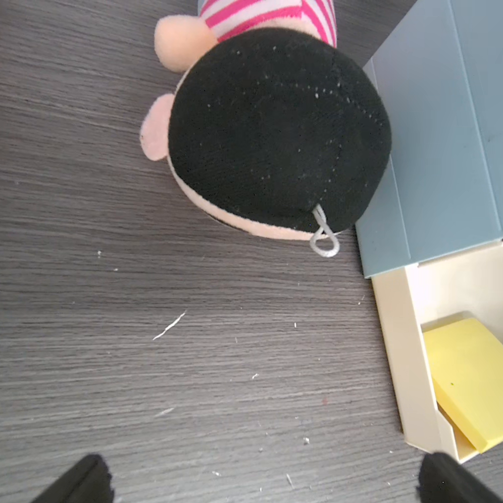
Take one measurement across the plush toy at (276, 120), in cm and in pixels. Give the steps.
Real span ≈ 11.8 cm
Opposite edges: (154, 103), (390, 137)
Span in pixels = √((390 - 154)² + (137 - 103)²) = 238 px
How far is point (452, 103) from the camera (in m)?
0.17
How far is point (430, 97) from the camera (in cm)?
18.1
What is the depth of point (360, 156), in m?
0.15
